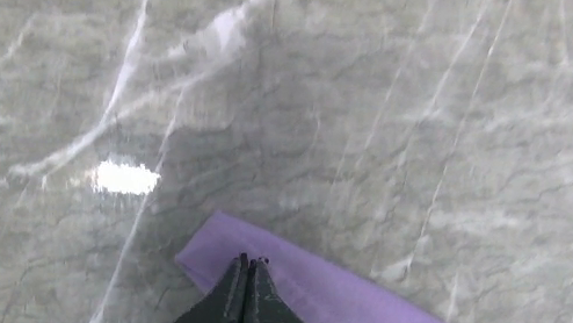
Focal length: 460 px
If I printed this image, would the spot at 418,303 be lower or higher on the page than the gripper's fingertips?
lower
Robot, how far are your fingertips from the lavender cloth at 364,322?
52 millimeters
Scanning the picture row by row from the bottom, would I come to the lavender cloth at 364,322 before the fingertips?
yes
